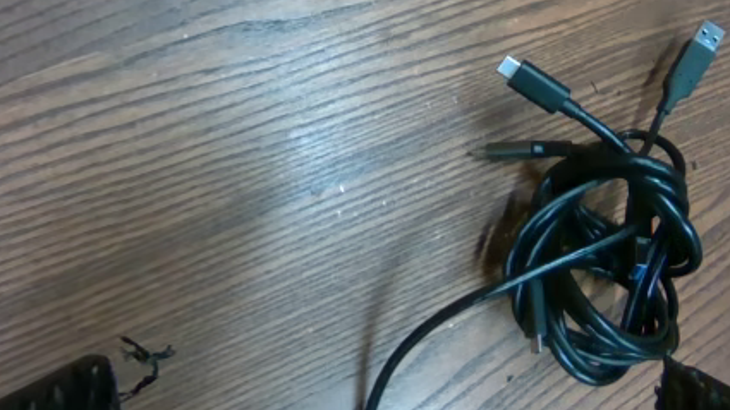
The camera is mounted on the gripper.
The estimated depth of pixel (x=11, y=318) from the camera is 21.7 cm.
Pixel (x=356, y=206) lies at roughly 24.3 cm from the camera.
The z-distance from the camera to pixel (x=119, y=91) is 22.0 cm.
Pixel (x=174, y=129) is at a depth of 22.5 cm.
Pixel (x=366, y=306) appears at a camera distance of 24.7 cm.
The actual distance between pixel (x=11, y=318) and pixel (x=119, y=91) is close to 9.5 cm.
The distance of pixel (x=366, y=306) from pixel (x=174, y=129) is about 10.9 cm.
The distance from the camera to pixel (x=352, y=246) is 24.4 cm.
